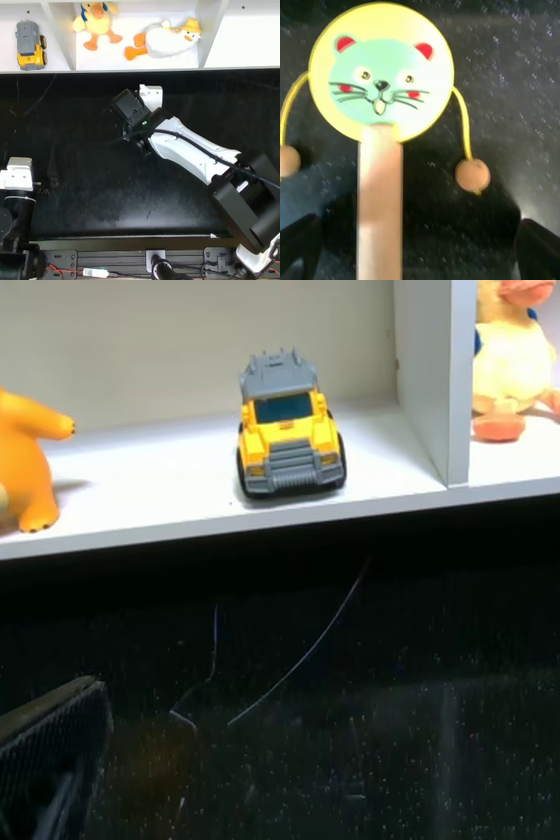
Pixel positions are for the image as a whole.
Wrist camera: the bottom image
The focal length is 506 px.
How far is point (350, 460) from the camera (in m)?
0.331
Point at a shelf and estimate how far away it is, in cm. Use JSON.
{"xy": [145, 490], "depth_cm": 33.5}
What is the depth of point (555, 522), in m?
0.435
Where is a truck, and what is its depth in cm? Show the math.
Pixel: (287, 442)
Endpoints: (239, 428), (331, 416)
Apparent size = sqrt((331 - 239)**2 + (428 - 416)**2) = 93 px
Actual size ~ 5.4 cm
Distance from the camera = focal length * actual size / apparent size = 506 * 5.4 / 93 = 29.4 cm
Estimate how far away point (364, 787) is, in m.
0.251
